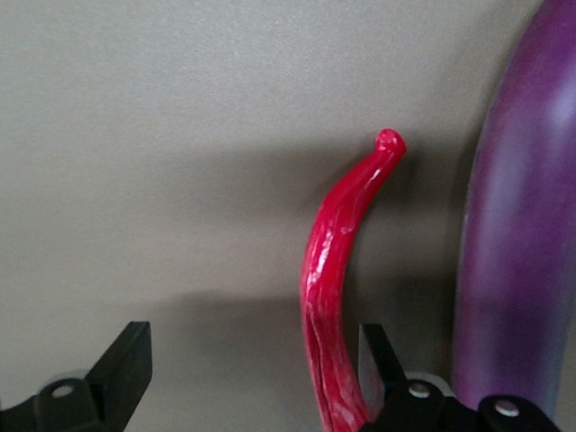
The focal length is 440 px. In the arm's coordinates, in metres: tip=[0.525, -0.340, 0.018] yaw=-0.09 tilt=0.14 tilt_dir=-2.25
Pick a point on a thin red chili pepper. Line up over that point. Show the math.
Thin red chili pepper: pixel (342, 406)
Going straight down, the gripper lands at: (262, 308)
Error right in the picture ~ 0.033 m
Error up in the picture ~ -0.023 m
Picture right, in the arm's axes = (cos(yaw), sin(yaw)) = (cos(-0.09), sin(-0.09)) = (0.996, -0.090)
Picture up, in the arm's axes = (-sin(yaw), cos(yaw)) = (0.090, 0.996)
Move = error right * picture right + error up * picture up = 0.033 * (0.996, -0.090) + (-0.023) * (0.090, 0.996) = (0.031, -0.026) m
Target = tip + move = (0.525, -0.340) + (0.031, -0.026) = (0.556, -0.366) m
Distance to move = sqrt(0.031**2 + (-0.026)**2) = 0.040 m
Lined up already (within 0.02 m)? 0.040 >= 0.02, so no
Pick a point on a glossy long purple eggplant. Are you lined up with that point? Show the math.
Glossy long purple eggplant: pixel (560, 107)
Going straight down, the gripper lands at: (262, 308)
Error right in the picture ~ 0.097 m
Error up in the picture ~ 0.086 m
Picture right, in the arm's axes = (cos(yaw), sin(yaw)) = (cos(-0.09), sin(-0.09)) = (0.996, -0.090)
Picture up, in the arm's axes = (-sin(yaw), cos(yaw)) = (0.090, 0.996)
Move = error right * picture right + error up * picture up = 0.097 * (0.996, -0.090) + 0.086 * (0.090, 0.996) = (0.104, 0.077) m
Target = tip + move = (0.525, -0.340) + (0.104, 0.077) = (0.629, -0.263) m
Distance to move = sqrt(0.104**2 + 0.077**2) = 0.129 m
Lined up (within 0.02 m)? 0.129 >= 0.02, so no
